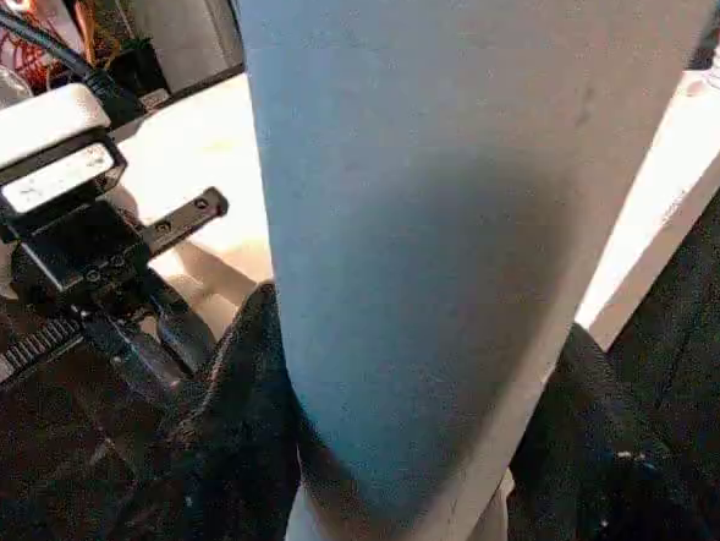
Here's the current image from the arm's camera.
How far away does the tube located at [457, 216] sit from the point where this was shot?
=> Roughly 5 centimeters
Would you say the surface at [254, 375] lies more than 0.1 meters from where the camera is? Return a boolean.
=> False
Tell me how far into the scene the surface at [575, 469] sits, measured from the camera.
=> Roughly 7 centimeters
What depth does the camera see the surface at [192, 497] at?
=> Roughly 5 centimeters
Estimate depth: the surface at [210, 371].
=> Roughly 7 centimeters
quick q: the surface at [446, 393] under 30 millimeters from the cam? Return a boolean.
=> False
